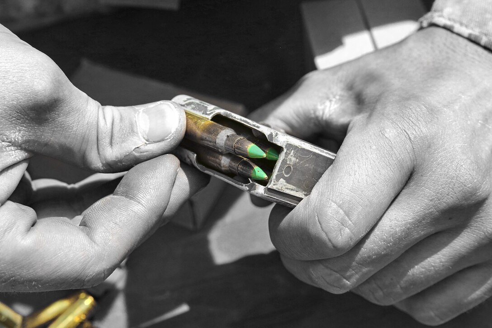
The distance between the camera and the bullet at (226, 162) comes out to 27 cm.
